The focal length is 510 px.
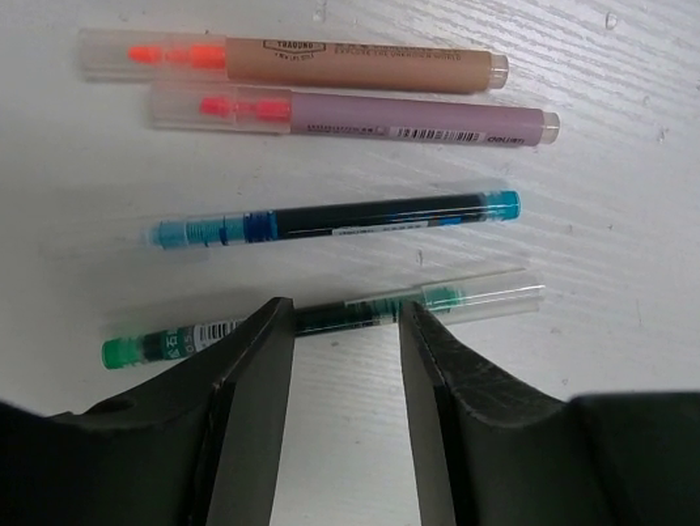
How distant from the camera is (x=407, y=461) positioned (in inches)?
7.30

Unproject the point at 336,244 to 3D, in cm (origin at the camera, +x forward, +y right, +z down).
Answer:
(16.3, -0.4, -0.6)

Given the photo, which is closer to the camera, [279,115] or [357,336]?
[279,115]

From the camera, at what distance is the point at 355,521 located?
7.48 inches

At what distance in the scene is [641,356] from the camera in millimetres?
183

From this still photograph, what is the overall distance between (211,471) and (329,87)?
0.360ft

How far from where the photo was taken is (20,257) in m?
0.156

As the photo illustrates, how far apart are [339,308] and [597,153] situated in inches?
3.86

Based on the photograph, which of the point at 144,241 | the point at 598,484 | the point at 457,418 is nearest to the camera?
the point at 598,484

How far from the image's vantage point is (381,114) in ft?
0.479

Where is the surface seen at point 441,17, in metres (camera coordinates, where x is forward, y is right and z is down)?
(0.149, 0.027, -0.073)

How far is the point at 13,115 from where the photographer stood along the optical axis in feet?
0.480

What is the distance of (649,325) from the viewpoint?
0.180 m

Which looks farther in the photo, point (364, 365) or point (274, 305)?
point (364, 365)

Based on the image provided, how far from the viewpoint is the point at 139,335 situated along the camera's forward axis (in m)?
0.165

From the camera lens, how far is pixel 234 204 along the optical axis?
15.8cm

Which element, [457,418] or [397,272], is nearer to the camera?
[457,418]

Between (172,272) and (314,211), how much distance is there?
4.9 cm

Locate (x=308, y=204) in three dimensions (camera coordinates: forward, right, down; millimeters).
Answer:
(160, -13, -18)

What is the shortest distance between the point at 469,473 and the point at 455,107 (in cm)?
11.6

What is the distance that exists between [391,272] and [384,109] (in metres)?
0.052

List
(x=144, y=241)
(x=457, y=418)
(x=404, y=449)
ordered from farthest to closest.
(x=404, y=449) > (x=144, y=241) > (x=457, y=418)

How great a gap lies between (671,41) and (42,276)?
21.0cm
